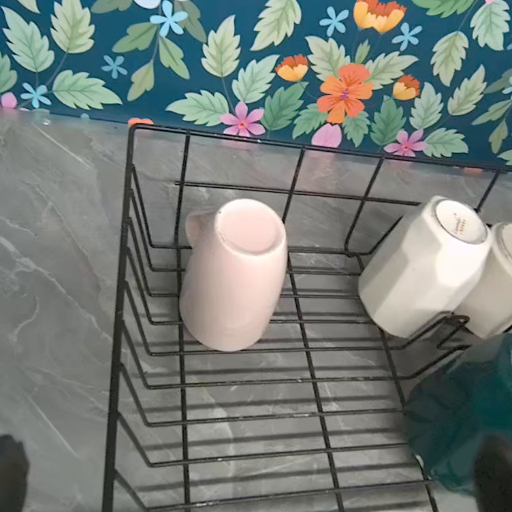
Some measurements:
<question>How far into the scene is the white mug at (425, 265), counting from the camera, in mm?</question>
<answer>372 mm from the camera.</answer>
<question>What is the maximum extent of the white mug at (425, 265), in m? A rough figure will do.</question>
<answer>It comes to about 0.13 m.</answer>
